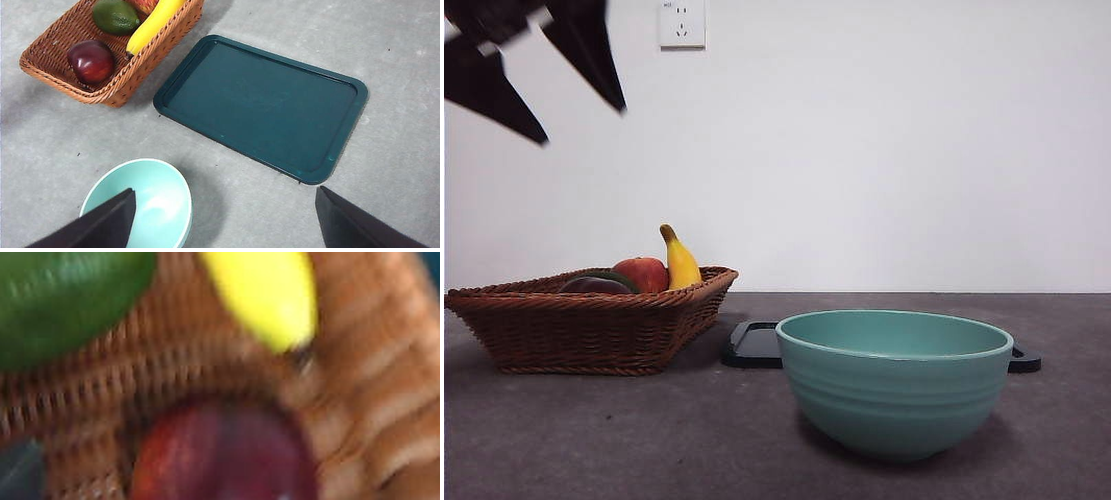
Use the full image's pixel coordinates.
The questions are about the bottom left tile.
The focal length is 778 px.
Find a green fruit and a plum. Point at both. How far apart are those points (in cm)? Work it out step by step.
Green fruit: at (33, 283), depth ≈ 26.1 cm
Plum: at (226, 488), depth ≈ 24.3 cm
Offset in the image plane ≈ 9.2 cm
Depth offset = 26.1 − 24.3 = 1.8 cm
Straight-line distance = √(offset in the image plane² + depth offset²) = √(9.2² + 1.8²) = 9.4 cm
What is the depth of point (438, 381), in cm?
27.9
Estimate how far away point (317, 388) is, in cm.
32.3
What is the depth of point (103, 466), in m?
0.293
